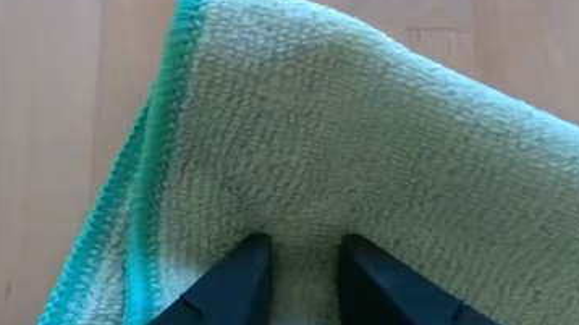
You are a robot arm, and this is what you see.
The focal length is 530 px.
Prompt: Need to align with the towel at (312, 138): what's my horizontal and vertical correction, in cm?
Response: 0.1 centimeters to the right, then 2.6 centimeters up

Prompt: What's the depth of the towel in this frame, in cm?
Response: 10.2 centimeters

